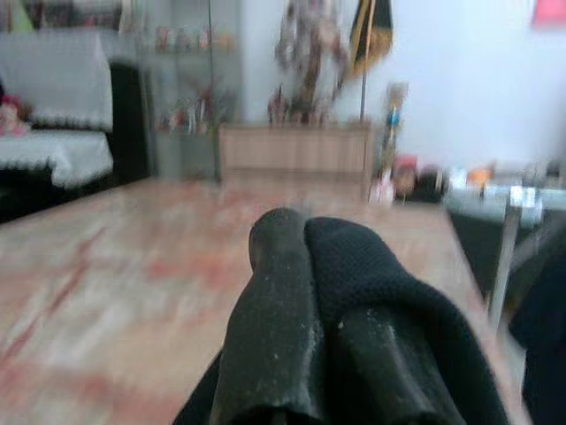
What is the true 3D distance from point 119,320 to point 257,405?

Roughly 36.3 cm in a straight line.

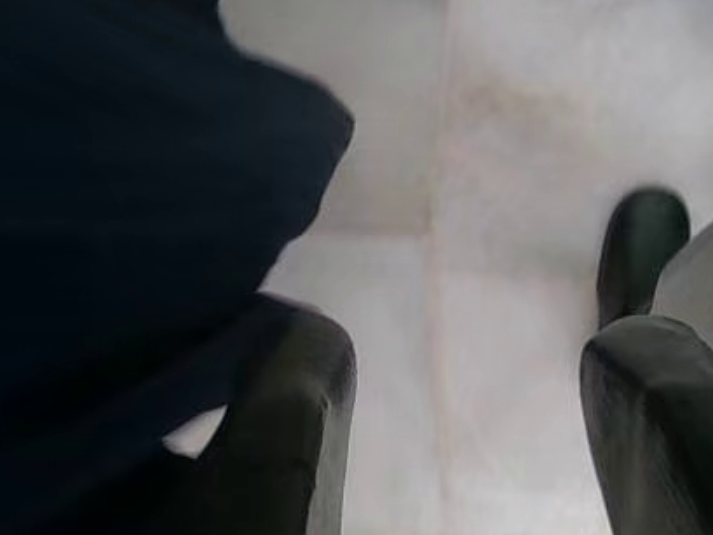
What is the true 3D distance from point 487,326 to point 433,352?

Roughly 5.3 cm in a straight line.

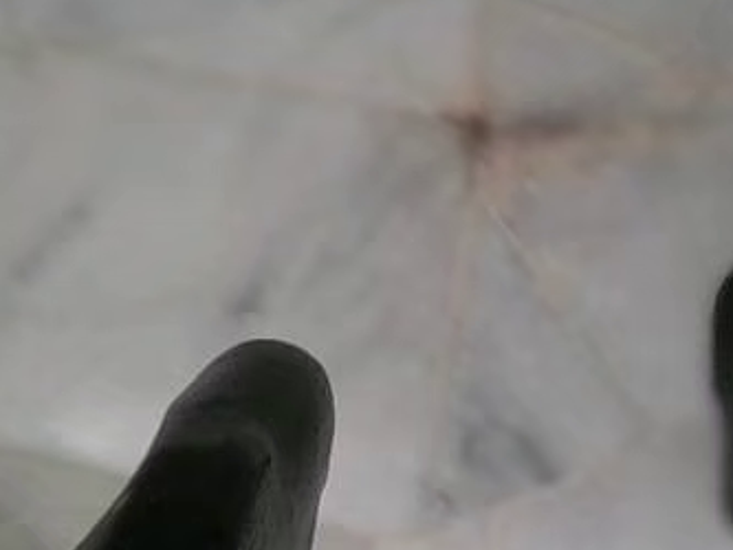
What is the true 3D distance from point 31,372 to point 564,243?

Roughly 42.7 cm in a straight line.

